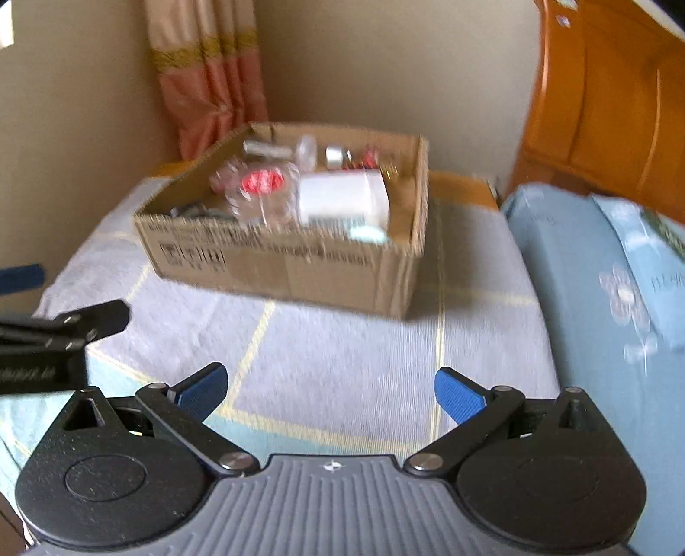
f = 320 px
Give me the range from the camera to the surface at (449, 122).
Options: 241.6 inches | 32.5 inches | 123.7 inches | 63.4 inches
32.5 inches
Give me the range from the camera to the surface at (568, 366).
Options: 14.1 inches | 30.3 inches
14.1 inches
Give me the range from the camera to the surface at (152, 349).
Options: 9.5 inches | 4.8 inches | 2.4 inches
9.5 inches
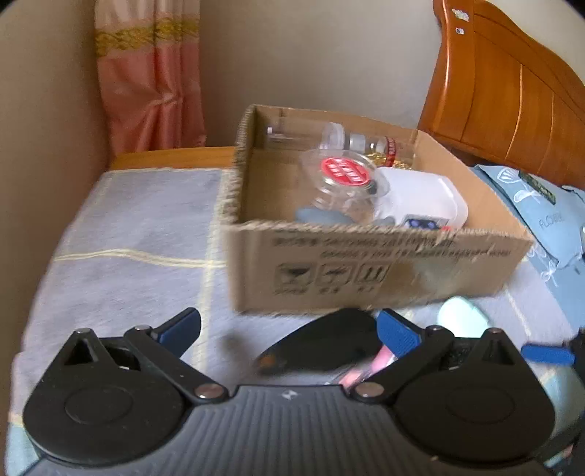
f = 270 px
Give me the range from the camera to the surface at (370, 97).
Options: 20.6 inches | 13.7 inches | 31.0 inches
31.0 inches
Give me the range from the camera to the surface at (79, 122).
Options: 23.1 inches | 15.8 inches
15.8 inches
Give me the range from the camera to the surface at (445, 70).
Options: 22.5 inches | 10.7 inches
22.5 inches
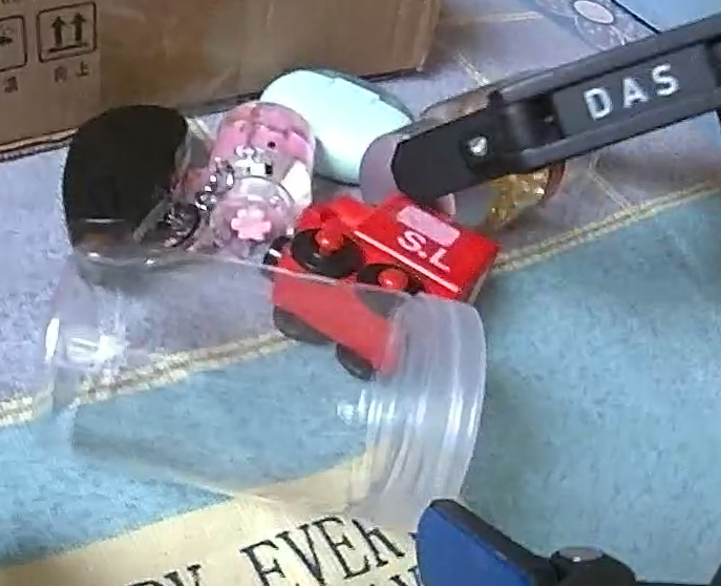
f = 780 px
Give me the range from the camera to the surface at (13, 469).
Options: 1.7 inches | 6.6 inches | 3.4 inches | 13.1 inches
6.6 inches
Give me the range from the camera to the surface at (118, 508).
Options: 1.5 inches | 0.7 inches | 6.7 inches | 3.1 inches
6.7 inches
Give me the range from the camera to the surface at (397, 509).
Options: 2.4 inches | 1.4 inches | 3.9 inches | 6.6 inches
6.6 inches
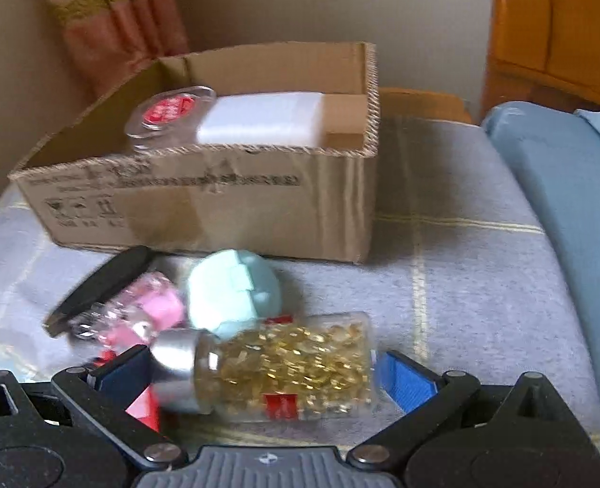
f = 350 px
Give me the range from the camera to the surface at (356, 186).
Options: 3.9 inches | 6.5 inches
6.5 inches
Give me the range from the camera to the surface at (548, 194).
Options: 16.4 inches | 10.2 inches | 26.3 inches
16.4 inches
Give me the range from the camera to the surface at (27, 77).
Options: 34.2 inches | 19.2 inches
19.2 inches
